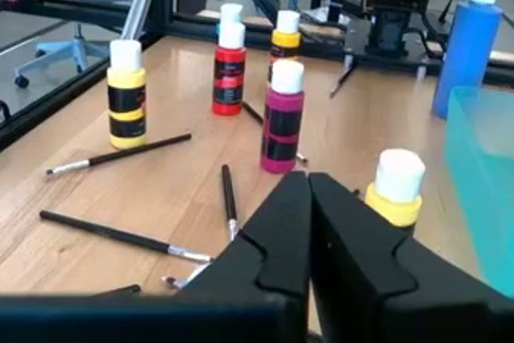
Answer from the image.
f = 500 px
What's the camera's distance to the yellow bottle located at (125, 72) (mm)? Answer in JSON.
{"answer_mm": 437}

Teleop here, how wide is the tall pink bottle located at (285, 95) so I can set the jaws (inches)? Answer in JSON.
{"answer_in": 1.3}

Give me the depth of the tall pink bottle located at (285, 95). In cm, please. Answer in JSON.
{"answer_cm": 42.5}

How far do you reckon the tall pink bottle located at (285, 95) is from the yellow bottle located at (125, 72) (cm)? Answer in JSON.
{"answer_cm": 14.2}

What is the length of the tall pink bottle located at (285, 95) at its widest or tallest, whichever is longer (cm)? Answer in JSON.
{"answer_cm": 10.5}

